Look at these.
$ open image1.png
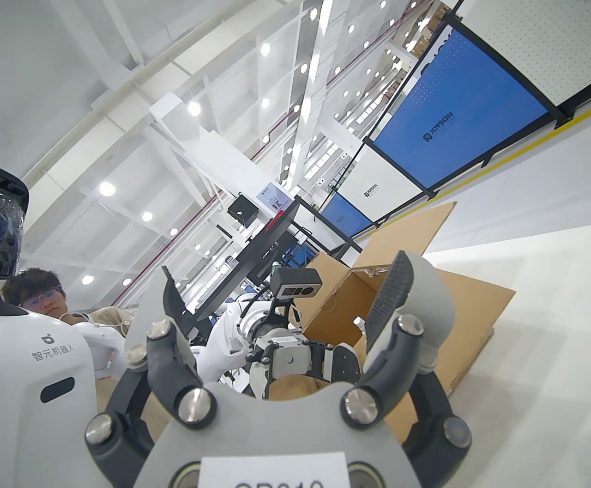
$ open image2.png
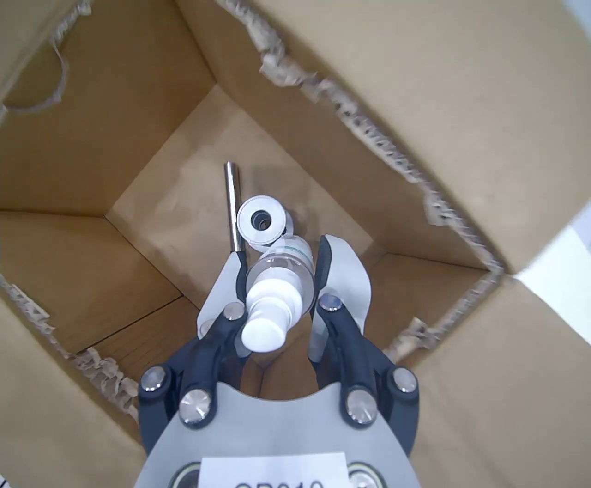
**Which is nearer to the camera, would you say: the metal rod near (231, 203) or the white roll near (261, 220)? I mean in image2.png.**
the white roll

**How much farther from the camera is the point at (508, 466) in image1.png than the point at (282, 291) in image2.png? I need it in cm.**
10.3 cm

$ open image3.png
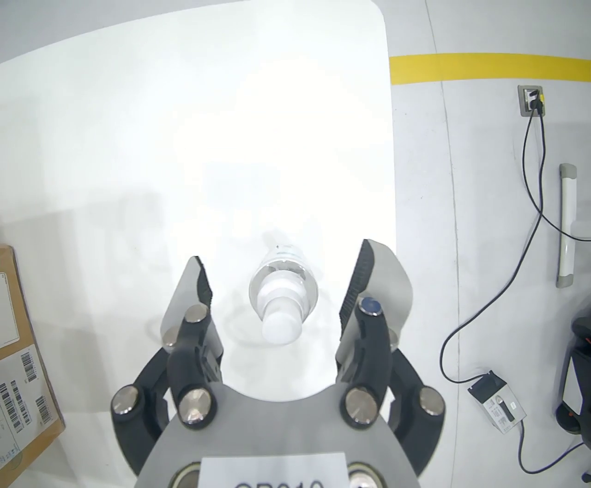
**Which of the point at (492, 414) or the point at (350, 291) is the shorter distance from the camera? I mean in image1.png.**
the point at (492, 414)

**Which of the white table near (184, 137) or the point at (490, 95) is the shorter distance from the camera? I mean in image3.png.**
the white table near (184, 137)

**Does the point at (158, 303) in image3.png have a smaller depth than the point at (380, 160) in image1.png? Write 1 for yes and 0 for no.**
1

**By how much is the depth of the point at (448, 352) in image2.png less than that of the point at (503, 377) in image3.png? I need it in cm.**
70.3 cm

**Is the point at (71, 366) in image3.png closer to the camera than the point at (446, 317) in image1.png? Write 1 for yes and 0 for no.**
0

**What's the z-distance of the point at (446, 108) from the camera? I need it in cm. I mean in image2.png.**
10.7 cm

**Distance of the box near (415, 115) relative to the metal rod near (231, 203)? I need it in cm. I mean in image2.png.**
20.3 cm

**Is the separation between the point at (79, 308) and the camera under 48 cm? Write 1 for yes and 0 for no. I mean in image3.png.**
1

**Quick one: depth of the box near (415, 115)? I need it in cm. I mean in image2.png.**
10.9 cm

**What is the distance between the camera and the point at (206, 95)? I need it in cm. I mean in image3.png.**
19.8 cm

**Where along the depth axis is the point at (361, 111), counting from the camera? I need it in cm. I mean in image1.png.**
595.5 cm

